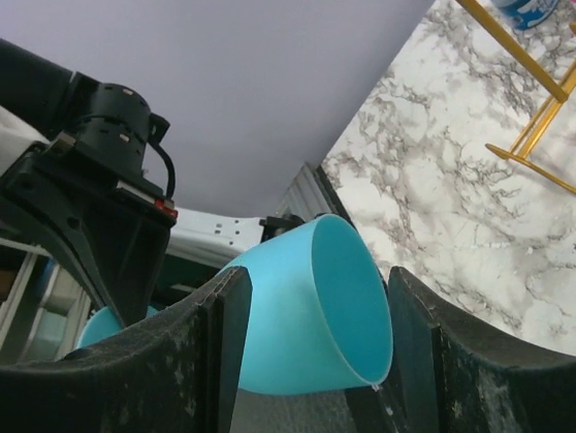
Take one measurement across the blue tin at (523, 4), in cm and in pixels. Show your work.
Physical span ≈ 7.8 cm
Endpoints: (494, 3), (554, 7)
Span in the image = √((554 - 494)² + (7 - 3)²) = 60 px
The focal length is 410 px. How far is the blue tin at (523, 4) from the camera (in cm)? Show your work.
Depth = focal length · physical span / span in the image = 410 · 7.8 / 60 = 53.3 cm
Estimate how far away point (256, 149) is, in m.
0.849
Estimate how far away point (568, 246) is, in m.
0.404
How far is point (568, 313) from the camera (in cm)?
38.4
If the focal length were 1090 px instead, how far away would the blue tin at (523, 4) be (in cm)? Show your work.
Depth = focal length · physical span / span in the image = 1090 · 7.8 / 60 = 141.7 cm
